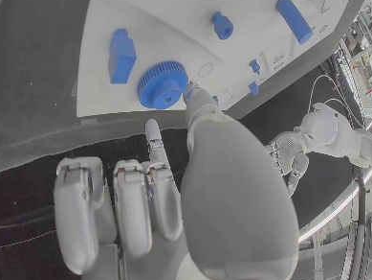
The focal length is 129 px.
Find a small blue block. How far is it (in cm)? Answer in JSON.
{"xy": [122, 56], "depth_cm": 6.6}
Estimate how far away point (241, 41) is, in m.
0.121
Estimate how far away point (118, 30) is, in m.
0.070
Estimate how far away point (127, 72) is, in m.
0.077
